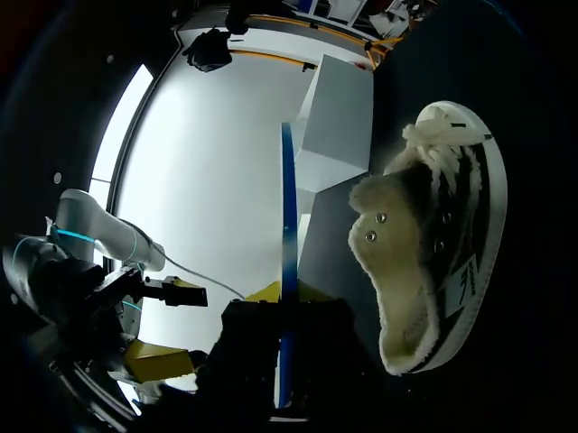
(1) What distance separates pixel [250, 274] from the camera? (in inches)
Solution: Roughly 62.4 inches.
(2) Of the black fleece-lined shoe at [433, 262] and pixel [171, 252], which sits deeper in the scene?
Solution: Probably pixel [171, 252].
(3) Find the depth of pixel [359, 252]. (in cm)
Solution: 14.3 centimeters or so.
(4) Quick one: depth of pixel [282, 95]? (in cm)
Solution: I'd estimate 154.2 centimeters.
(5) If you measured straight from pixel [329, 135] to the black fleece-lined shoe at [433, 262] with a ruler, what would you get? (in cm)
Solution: Around 31.6 centimeters.
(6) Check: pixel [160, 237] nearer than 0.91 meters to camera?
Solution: no
